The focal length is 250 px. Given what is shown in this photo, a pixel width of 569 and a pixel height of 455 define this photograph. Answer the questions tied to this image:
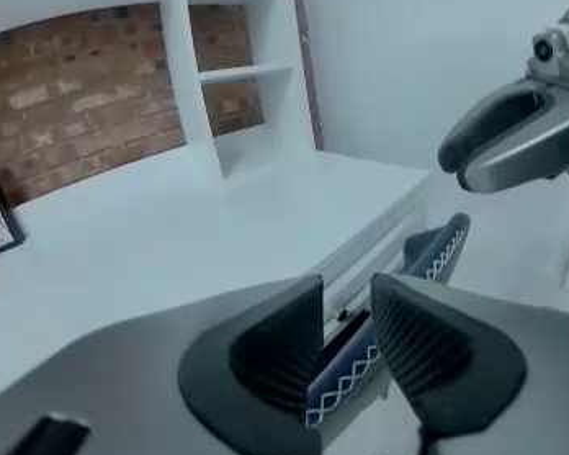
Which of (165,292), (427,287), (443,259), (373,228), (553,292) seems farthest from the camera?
(553,292)

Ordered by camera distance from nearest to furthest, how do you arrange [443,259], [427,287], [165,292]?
[427,287] < [443,259] < [165,292]

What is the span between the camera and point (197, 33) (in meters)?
0.646

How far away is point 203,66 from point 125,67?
0.247m

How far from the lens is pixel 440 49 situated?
1.601 feet

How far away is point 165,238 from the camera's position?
1.437 feet

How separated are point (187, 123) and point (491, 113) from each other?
0.668 meters

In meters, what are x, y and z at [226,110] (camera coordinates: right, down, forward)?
(-0.218, -0.394, 0.809)

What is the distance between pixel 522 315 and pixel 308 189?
0.446 meters

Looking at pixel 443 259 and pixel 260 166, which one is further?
pixel 260 166

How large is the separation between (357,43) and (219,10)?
0.510 m

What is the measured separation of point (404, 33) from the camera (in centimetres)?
54.5

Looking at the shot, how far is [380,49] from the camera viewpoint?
64.4 centimetres

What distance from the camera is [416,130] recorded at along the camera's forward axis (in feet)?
2.299

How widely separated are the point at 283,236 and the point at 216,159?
0.289 m

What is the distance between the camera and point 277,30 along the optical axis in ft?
1.823

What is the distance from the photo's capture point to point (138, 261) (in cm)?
39.6

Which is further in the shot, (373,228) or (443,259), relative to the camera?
(373,228)

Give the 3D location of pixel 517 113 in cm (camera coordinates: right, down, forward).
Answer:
(17.6, -7.8, 12.1)

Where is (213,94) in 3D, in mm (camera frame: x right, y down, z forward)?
(-259, -432, 762)

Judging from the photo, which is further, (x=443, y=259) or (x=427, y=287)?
(x=443, y=259)

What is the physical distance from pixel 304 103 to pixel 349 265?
48.4 cm

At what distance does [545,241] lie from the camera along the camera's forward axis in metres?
0.505
